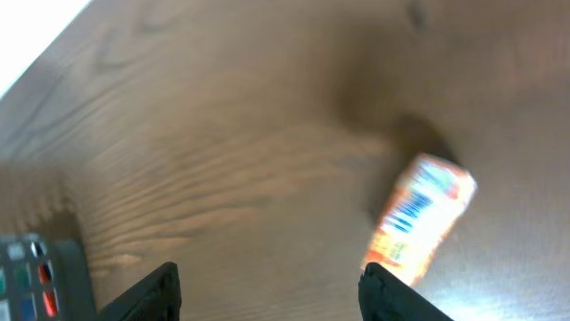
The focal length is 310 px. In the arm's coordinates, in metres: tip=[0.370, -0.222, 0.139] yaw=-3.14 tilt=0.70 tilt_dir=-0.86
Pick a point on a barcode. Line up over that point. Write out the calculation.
Barcode: at (405, 215)
Where the gripper would land: (366, 225)
Gap right in the image ≈ 0.031 m
Gap up in the image ≈ 0.013 m
Image right, in the arm's axes = (cos(yaw), sin(yaw)) = (cos(-3.14), sin(-3.14)) = (-1.000, -0.002)
Image up, in the arm's axes = (-sin(yaw), cos(yaw)) = (0.002, -1.000)
Move = gap right × image right + gap up × image up = 0.031 × (-1.000, -0.002) + 0.013 × (0.002, -1.000) = (-0.031, -0.013) m
Goal = tip + move = (0.370, -0.222) + (-0.031, -0.013) = (0.339, -0.235) m
Distance to move = √((-0.031)² + (-0.013)²) = 0.034 m
Lined up to begin with (within 0.02 m)? 0.034 ≥ 0.02, so no
